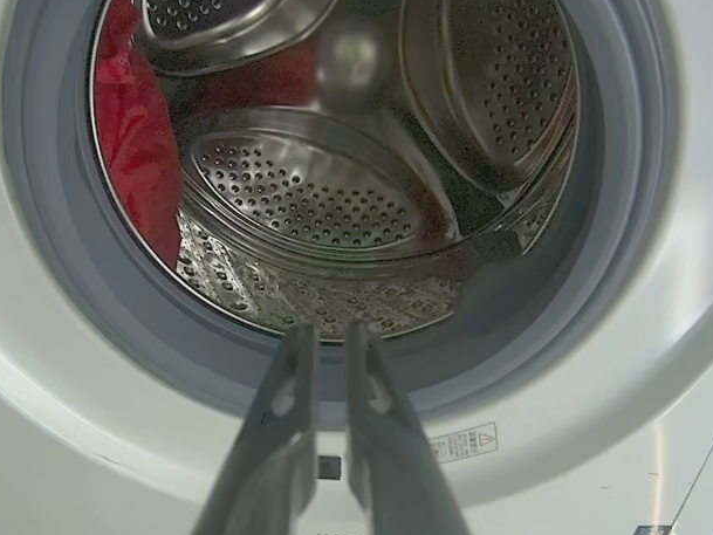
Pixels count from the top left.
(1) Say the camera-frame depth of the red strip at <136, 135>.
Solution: Around 50.8 centimetres
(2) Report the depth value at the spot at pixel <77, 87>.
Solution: Around 34.6 centimetres
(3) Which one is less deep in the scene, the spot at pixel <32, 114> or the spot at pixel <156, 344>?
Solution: The spot at pixel <32, 114>
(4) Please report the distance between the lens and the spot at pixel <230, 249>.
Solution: Around 72.2 centimetres
